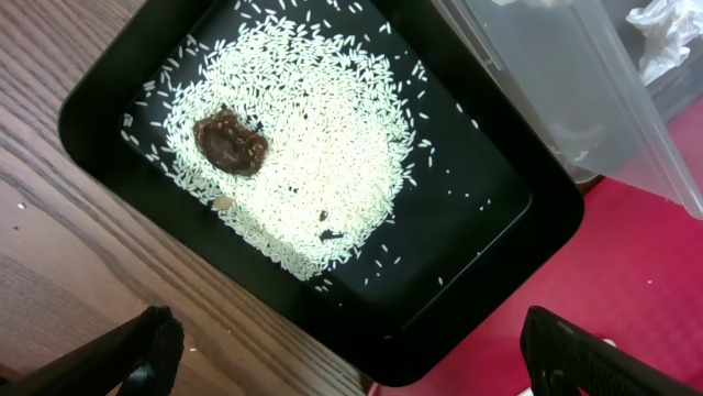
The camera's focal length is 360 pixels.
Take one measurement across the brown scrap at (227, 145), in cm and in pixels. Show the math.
True span ≈ 3.1 cm
Edge pixels: (212, 164), (244, 126)
Apparent span = √((244 − 212)² + (164 − 126)²) = 50 px
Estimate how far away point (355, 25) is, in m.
0.217
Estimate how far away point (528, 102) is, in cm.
23.8
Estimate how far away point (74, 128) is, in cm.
17.6
